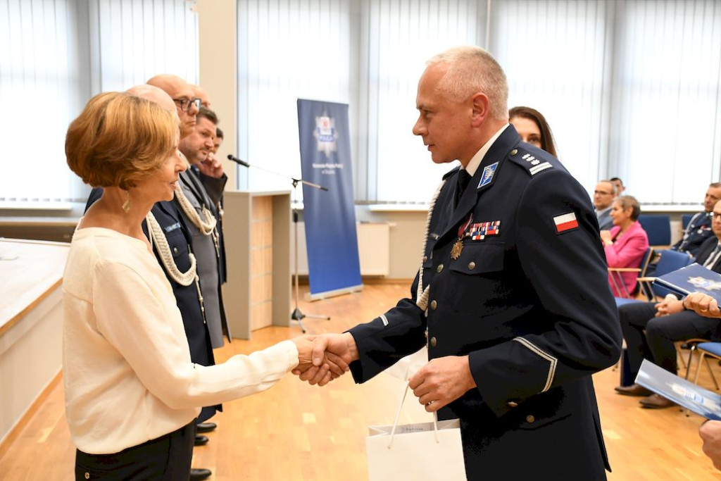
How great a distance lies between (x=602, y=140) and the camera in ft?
31.0

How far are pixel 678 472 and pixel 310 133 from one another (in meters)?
4.79

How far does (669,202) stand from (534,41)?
9.31 ft

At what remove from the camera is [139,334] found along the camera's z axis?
1.41 m

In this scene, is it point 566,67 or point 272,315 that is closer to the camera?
point 272,315

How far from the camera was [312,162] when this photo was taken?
23.9 feet

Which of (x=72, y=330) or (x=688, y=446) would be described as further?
(x=688, y=446)

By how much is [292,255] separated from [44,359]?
434 cm

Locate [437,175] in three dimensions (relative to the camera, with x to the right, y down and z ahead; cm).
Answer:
(98, -82, 908)

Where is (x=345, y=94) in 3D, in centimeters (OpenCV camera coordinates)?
(-19, -181, 886)

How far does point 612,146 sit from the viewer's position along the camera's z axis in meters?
9.49

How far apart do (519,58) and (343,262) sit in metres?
3.64

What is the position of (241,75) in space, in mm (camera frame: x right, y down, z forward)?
(-1429, -1973, 8594)

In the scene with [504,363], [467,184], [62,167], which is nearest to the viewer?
[504,363]

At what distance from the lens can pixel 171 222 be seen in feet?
8.93

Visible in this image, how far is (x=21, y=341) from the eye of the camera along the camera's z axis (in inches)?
153

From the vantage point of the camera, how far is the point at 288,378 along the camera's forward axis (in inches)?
201

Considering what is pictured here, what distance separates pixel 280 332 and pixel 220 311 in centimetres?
297

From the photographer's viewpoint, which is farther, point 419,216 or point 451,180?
point 419,216

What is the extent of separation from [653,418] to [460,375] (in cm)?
344

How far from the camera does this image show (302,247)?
8781 mm

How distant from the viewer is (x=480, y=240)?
4.92ft

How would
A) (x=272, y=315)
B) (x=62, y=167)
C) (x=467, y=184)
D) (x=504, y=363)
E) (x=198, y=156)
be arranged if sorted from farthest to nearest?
(x=62, y=167) > (x=272, y=315) > (x=198, y=156) > (x=467, y=184) > (x=504, y=363)
